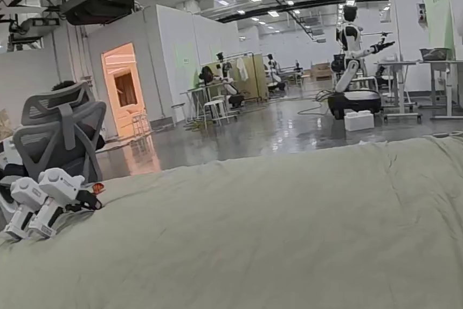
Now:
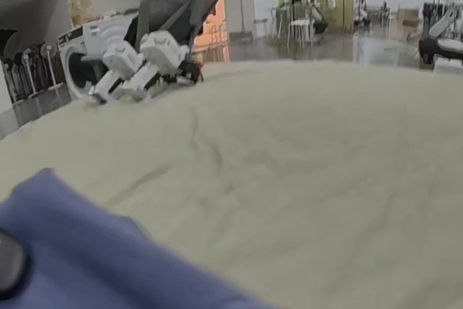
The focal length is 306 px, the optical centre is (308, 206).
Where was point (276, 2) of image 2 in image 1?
[191, 84]
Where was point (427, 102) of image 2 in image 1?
[289, 203]
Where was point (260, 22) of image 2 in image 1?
[178, 107]
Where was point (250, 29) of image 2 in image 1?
[170, 115]
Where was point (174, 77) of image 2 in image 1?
[76, 207]
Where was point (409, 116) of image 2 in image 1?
[264, 229]
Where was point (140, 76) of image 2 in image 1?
[43, 214]
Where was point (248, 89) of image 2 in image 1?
[132, 219]
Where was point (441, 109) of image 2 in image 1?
[301, 208]
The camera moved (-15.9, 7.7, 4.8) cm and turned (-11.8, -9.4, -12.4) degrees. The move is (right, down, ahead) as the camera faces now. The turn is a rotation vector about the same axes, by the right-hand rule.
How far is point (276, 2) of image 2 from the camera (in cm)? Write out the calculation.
Match in image 1: (191, 84)
Lens distortion: too large to triangulate
Depth ~ 572.8 cm
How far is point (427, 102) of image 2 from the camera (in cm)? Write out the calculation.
Match in image 1: (289, 203)
Lens distortion: too large to triangulate
Depth ~ 56.6 cm
